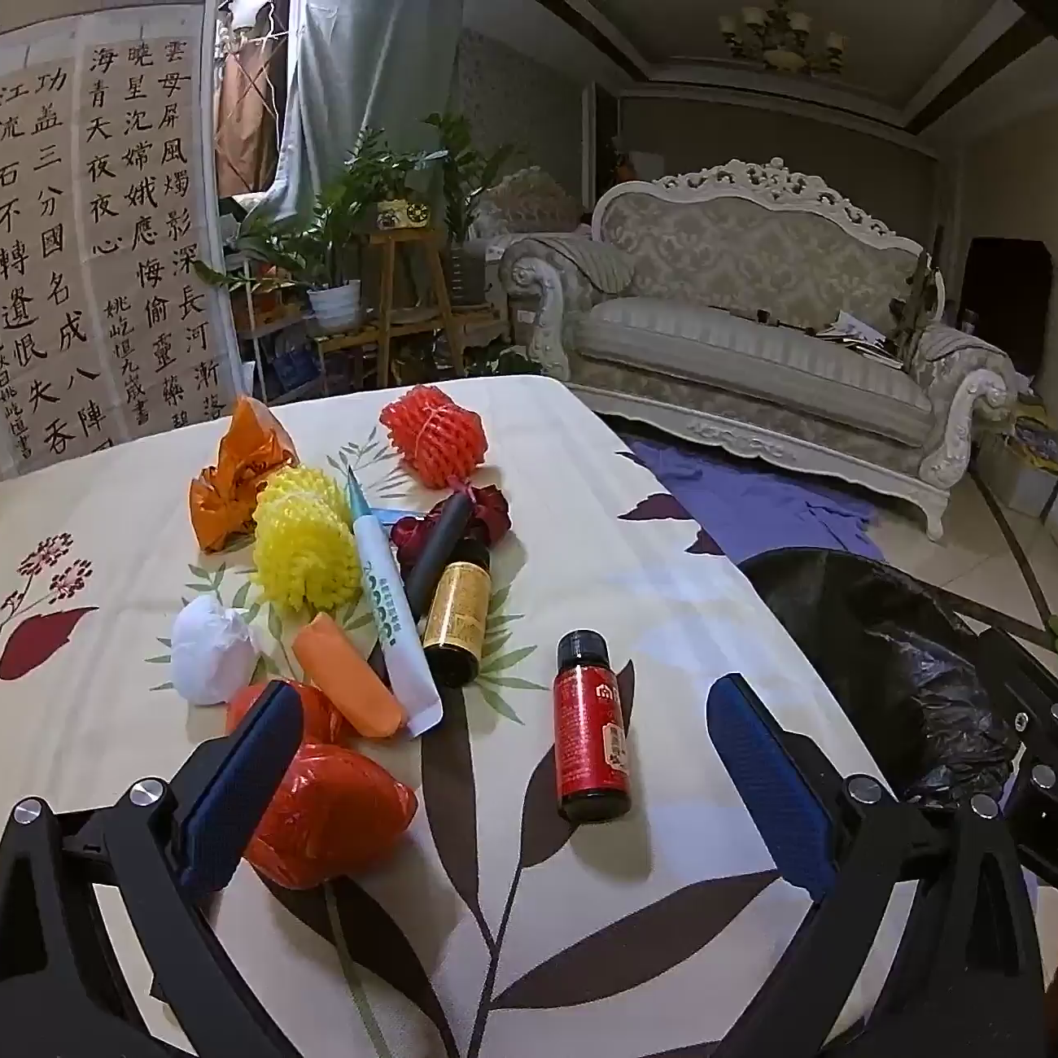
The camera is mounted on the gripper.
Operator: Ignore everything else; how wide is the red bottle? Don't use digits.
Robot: two centimetres
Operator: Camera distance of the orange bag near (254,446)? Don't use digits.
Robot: twenty-six centimetres
